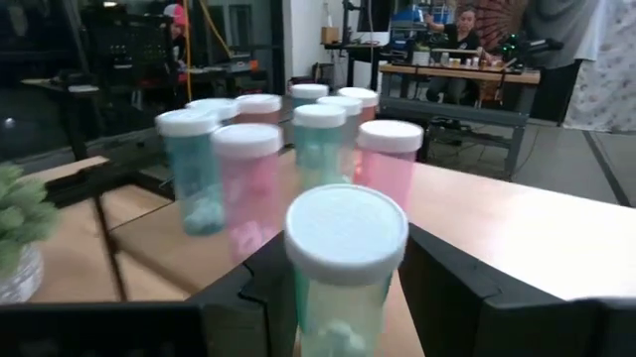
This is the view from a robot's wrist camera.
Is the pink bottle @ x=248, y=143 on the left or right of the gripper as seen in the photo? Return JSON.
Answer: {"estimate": "left"}
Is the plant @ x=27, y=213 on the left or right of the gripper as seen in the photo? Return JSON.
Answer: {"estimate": "left"}
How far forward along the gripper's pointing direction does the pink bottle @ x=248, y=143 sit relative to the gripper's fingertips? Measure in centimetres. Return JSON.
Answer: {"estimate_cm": 1.9}
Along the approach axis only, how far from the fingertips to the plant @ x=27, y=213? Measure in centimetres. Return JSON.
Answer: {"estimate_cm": 15.6}
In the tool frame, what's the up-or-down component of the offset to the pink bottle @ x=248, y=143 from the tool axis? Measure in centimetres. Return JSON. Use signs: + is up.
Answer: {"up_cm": 2.7}
